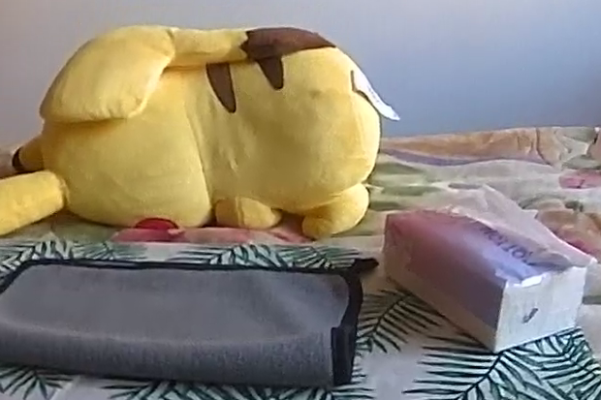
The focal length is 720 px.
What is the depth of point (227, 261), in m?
0.641
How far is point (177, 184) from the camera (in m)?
0.764
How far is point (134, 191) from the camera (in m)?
0.760
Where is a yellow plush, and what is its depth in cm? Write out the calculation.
Position in the image: (238, 129)
Edges: (163, 27), (165, 218)
Apparent span = sqrt((165 - 163)^2 + (218 - 27)^2) = 191 px
Actual span ≈ 21.4 cm
Distance = focal length * actual span / apparent span = 720 * 21.4 / 191 = 80.7 cm
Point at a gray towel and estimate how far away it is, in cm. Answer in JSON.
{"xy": [152, 322], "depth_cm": 52.3}
